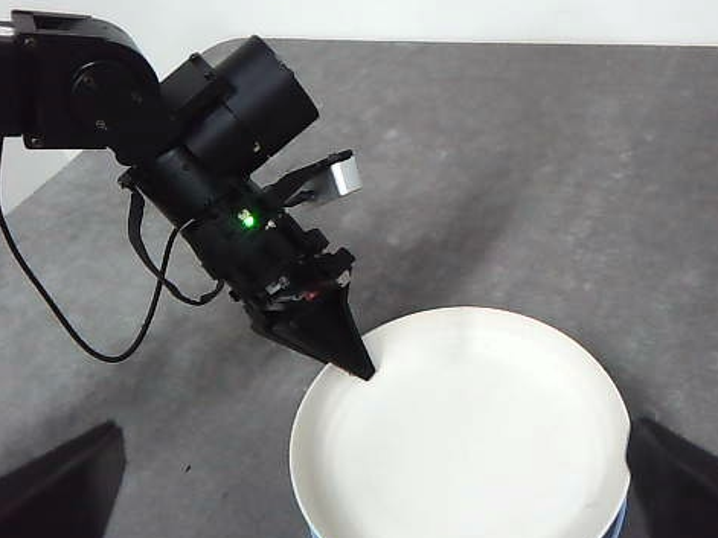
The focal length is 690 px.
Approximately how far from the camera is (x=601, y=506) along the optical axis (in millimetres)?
369

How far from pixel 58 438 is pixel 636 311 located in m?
0.470

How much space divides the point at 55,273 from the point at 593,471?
587 mm

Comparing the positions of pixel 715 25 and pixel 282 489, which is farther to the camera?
pixel 715 25

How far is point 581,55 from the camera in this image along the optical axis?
785 mm

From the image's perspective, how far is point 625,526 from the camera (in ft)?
1.315

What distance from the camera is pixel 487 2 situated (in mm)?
838

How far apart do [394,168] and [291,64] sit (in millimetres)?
325

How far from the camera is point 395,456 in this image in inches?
17.27

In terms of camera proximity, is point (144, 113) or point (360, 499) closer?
point (144, 113)

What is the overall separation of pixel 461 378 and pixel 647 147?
1.082 feet

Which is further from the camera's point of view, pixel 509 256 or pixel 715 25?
pixel 715 25

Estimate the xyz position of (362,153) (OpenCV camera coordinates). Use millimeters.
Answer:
(3, -128, 760)

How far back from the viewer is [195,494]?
49.5cm

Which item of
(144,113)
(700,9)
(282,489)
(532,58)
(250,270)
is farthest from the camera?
(532,58)

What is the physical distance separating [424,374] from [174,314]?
27.9cm

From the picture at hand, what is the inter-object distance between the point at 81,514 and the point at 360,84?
0.815 metres

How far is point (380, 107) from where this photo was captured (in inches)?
32.33

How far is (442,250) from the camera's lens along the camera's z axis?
61.4cm

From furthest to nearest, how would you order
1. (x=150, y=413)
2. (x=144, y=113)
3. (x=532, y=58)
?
(x=532, y=58), (x=150, y=413), (x=144, y=113)

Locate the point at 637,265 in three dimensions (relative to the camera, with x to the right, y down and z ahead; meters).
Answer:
(0.221, -0.002, 0.541)

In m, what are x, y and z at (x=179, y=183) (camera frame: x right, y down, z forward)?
(-0.100, -0.047, 0.384)

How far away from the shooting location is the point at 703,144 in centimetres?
62.5
